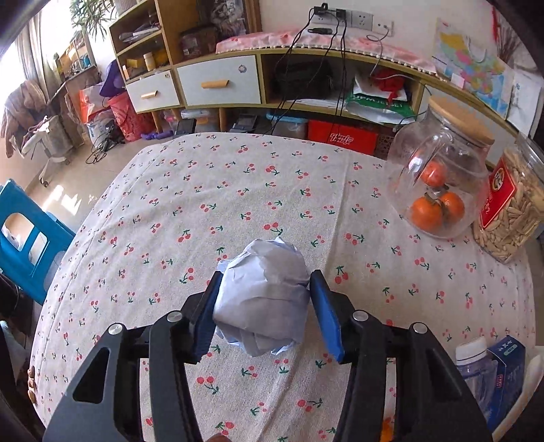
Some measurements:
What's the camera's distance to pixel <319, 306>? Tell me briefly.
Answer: Maybe 3.6 in.
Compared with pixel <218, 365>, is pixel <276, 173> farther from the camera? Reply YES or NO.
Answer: YES
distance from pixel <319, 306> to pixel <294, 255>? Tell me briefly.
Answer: Roughly 1.3 in.
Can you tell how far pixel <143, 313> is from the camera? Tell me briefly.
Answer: About 6.3 in from the camera.
